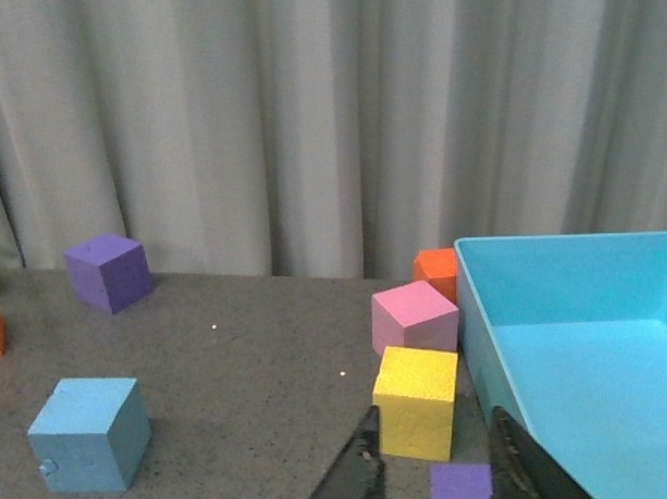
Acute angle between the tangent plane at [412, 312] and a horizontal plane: 2 deg
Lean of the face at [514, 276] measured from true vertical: 4 deg
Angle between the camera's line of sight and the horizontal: 27 deg
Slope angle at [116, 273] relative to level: 87 deg
